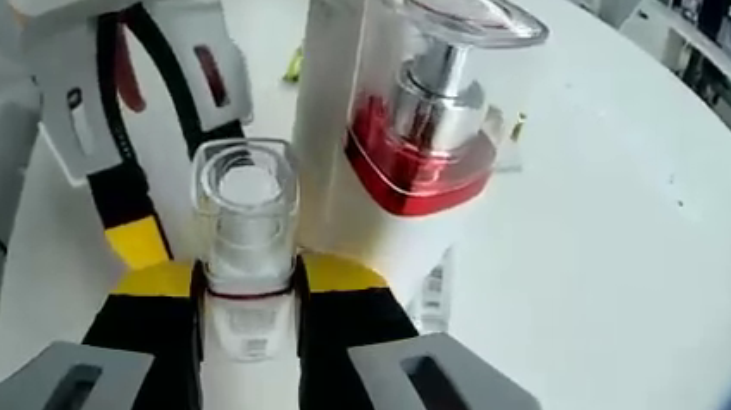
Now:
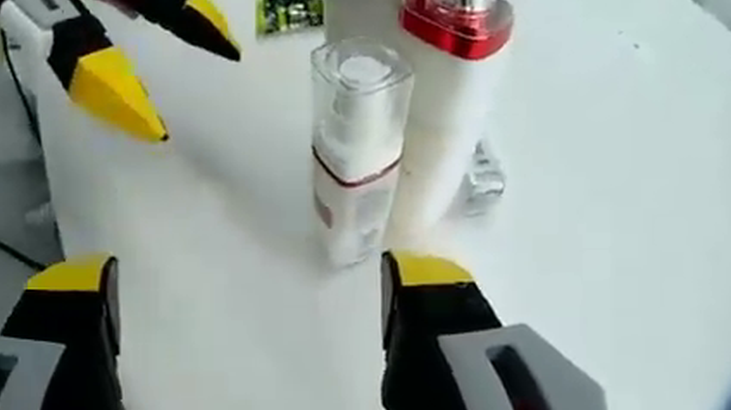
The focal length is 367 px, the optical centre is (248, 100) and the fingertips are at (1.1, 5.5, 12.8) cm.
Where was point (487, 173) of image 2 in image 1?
[432, 317]
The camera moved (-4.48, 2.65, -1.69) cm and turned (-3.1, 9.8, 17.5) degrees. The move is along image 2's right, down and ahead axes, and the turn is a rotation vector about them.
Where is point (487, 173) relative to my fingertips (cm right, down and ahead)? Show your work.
In image 1: (432, 317)
Lens distortion: noticeable, but triangulation still works here
With the camera's turn undone = (432, 317) rotated by (3.1, -9.8, -17.5) degrees = (403, 227)
Shift in x = 403 - 487 = -84 px
Pixels from centre = 403 - 248 = 155 px
Depth = (focal length · move right - pixels from centre · move ahead) / shift = (367 · (-4.48) - 155 · (-1.69)) / (-84) = (-1644.16 - (-261.95)) / (-84) = -1382.21 / (-84) = 16.5 cm
Right of the camera ≈ 12.9 cm
Down from the camera ≈ 3.9 cm
Offset = (right, down, depth) - fingertips = (12.9, 3.9, 16.5) - (1.1, 5.5, 12.8) = (11.8, -1.6, 3.7) cm
Would the fingertips close on that exact spot? no
